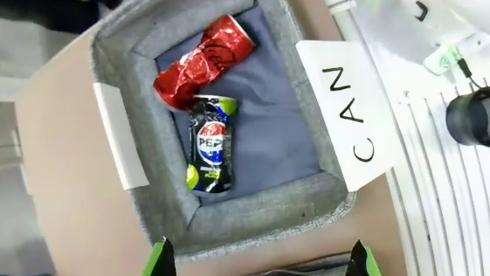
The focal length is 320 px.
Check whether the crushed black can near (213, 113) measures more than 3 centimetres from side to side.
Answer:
yes
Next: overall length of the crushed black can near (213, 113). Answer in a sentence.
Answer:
It's about 10.8 centimetres long.
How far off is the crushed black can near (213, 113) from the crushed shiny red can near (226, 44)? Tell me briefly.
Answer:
~8.0 centimetres
